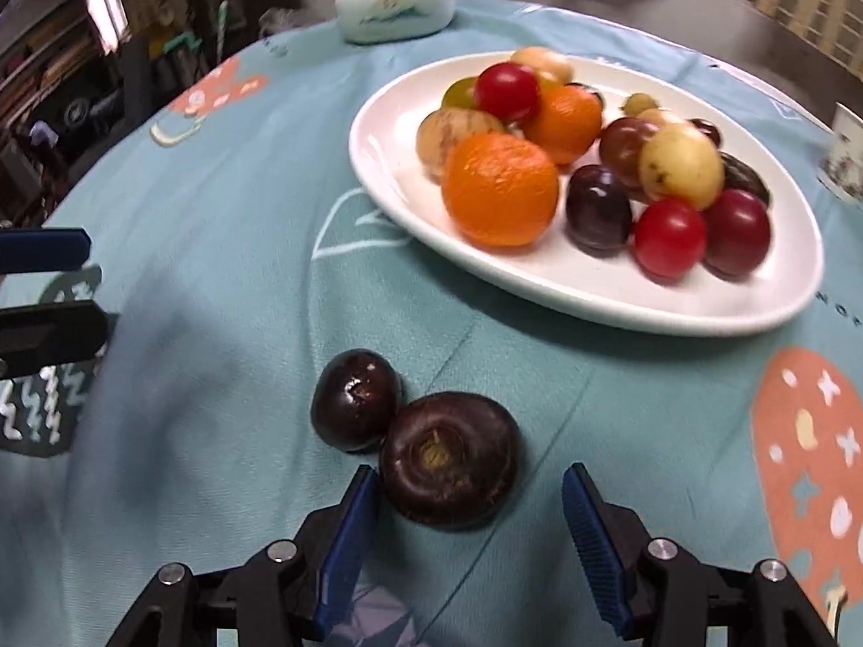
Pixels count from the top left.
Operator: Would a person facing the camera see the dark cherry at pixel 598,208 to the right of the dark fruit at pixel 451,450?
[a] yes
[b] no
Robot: b
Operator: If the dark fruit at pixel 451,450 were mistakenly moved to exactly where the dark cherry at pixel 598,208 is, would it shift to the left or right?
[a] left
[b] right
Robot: b
